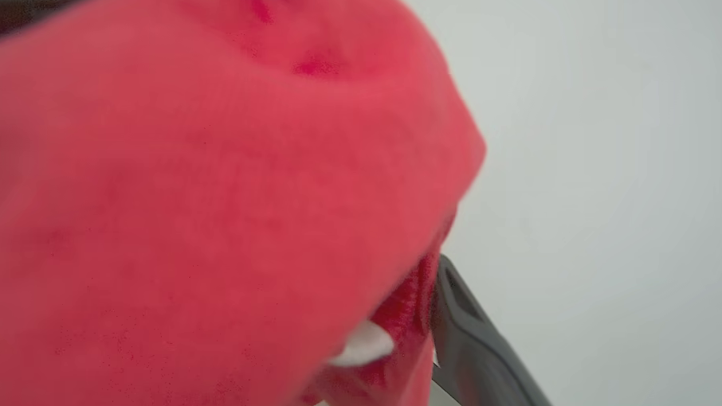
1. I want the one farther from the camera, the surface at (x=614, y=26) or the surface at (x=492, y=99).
the surface at (x=492, y=99)
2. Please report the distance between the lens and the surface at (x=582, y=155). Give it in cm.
roughly 51.5 centimetres
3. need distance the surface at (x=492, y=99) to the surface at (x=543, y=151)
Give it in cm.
roughly 10.9 centimetres
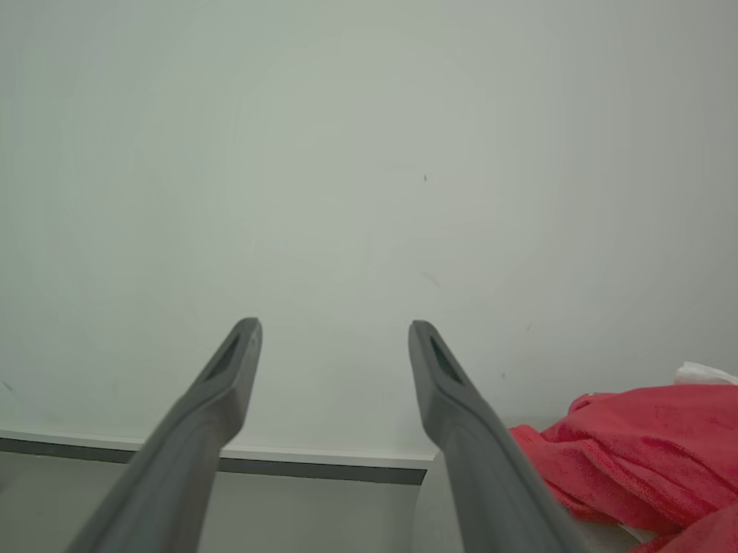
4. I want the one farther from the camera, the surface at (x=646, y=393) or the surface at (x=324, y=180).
the surface at (x=324, y=180)
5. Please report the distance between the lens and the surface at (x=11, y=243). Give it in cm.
roughly 63.6 centimetres
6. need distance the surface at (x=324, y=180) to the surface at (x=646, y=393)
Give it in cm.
roughly 47.4 centimetres
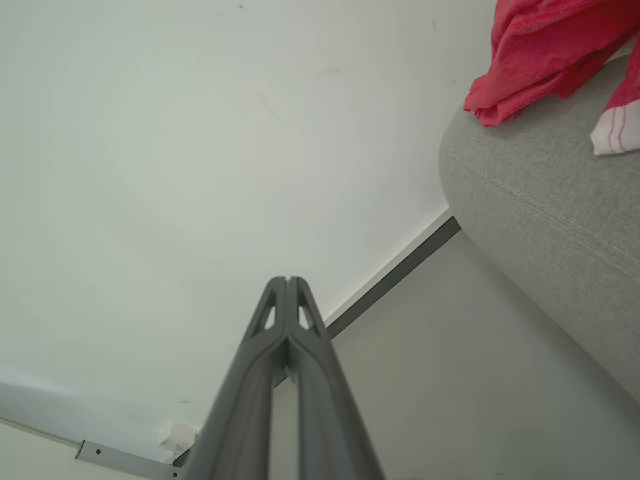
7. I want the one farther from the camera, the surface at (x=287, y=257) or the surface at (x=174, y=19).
the surface at (x=287, y=257)
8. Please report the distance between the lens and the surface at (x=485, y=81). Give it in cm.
roughly 27.7 centimetres
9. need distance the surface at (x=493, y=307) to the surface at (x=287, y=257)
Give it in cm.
roughly 40.3 centimetres
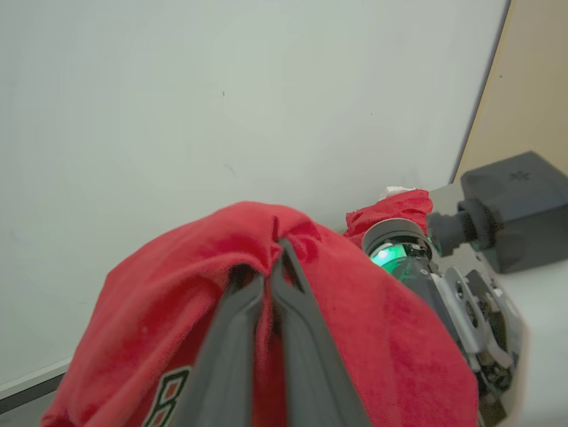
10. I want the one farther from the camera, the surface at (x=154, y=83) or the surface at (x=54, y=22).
the surface at (x=154, y=83)
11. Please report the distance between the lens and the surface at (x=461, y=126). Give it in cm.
roughly 155.9 centimetres
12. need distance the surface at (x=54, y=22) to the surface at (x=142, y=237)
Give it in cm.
roughly 39.0 centimetres
